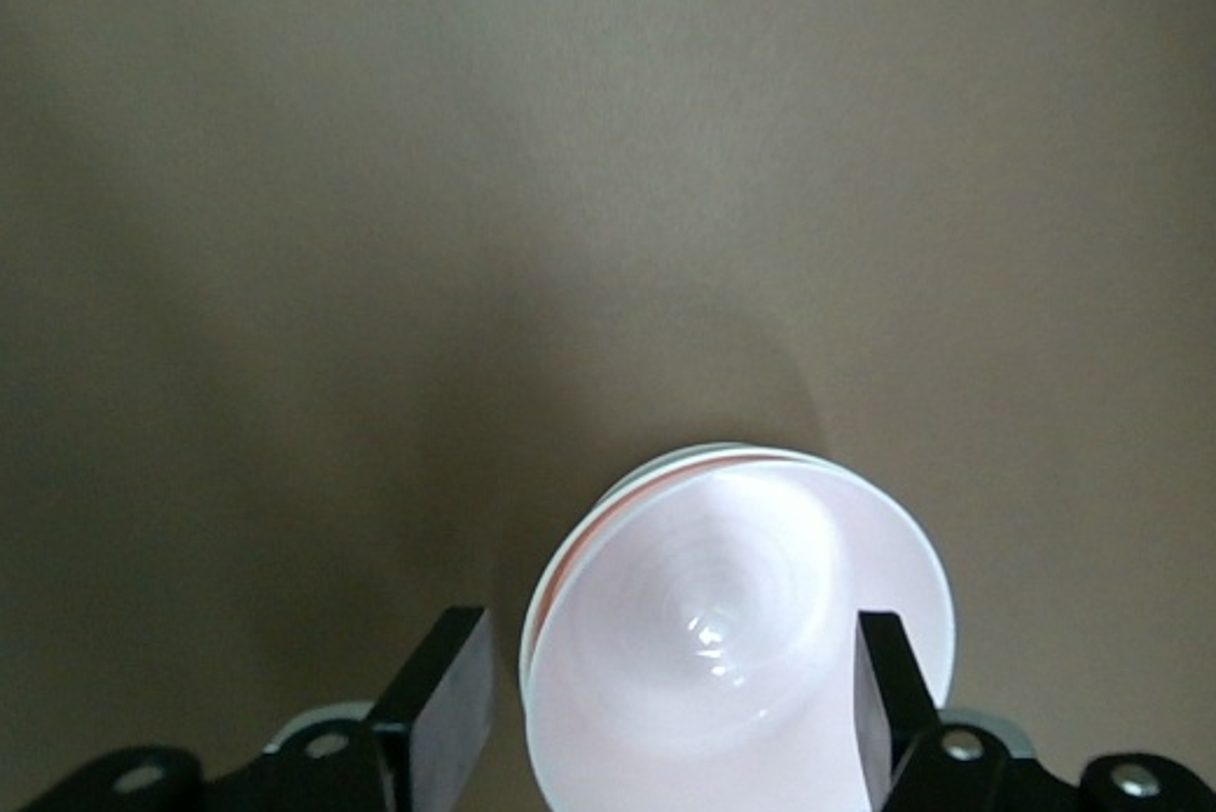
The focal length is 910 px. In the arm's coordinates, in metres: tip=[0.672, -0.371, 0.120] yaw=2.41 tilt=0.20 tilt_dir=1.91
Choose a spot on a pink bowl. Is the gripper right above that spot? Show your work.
Pink bowl: at (737, 661)
Spot straight below the gripper: (636, 480)
Offset right in the image ≈ 0.030 m
Offset up in the image ≈ -0.067 m
Image right, in the arm's axes = (cos(yaw), sin(yaw)) = (cos(2.41), sin(2.41)) = (-0.744, 0.668)
Image up, in the arm's axes = (-sin(yaw), cos(yaw)) = (-0.668, -0.744)
Move = offset right × image right + offset up × image up = 0.030 × (-0.744, 0.668) + (-0.067) × (-0.668, -0.744) = (0.022, 0.070) m
Target = tip + move = (0.672, -0.371) + (0.022, 0.070) = (0.694, -0.301) m
Distance to move = √(0.022² + 0.070²) = 0.073 m
Lined up (within 0.02 m)? 0.073 ≥ 0.02, so no
